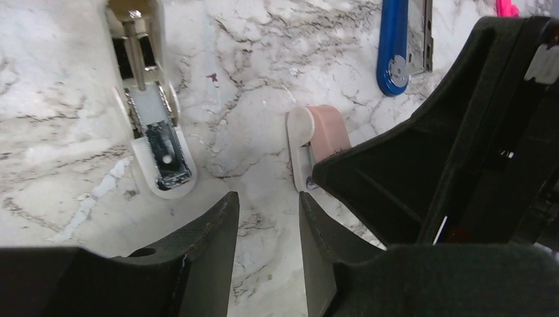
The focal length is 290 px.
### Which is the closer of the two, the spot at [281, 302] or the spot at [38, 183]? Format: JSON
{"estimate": "spot at [38, 183]"}

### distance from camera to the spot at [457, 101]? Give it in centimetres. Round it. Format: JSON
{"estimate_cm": 10}

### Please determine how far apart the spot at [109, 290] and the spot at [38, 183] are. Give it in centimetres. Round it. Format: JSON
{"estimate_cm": 13}

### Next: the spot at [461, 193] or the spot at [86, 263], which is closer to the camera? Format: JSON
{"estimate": "spot at [86, 263]"}

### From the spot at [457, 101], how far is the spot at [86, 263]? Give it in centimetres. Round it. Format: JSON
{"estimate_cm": 12}

